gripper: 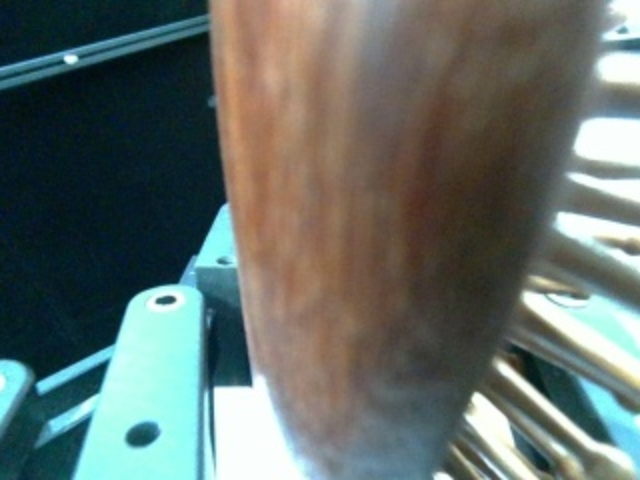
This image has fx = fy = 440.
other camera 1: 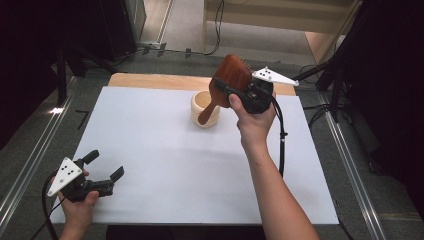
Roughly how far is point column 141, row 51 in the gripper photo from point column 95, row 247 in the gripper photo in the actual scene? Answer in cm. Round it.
53 cm
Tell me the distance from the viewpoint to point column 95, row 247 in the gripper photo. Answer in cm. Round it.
117 cm
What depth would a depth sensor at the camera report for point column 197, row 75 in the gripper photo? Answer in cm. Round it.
118 cm
